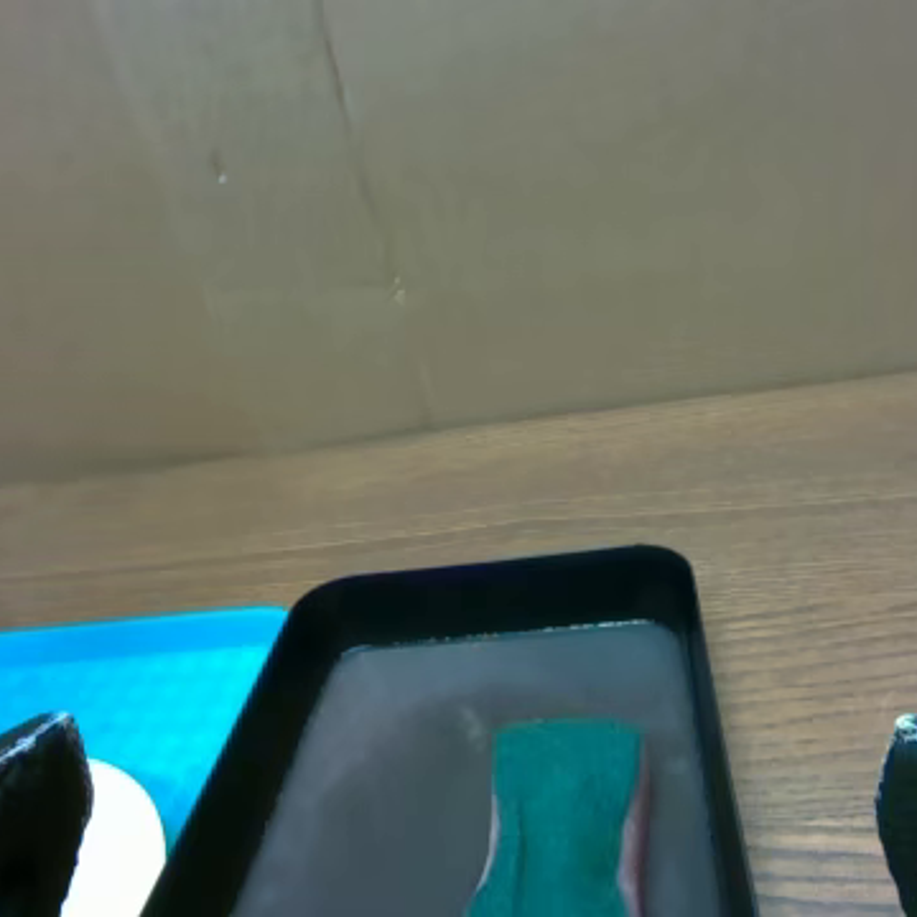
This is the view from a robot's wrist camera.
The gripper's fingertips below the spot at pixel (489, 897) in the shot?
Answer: No
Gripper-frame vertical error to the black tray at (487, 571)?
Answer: Down by 0.142 m
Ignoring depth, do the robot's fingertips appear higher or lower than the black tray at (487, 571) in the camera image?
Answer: Lower
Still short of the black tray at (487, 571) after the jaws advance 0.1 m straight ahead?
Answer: Yes
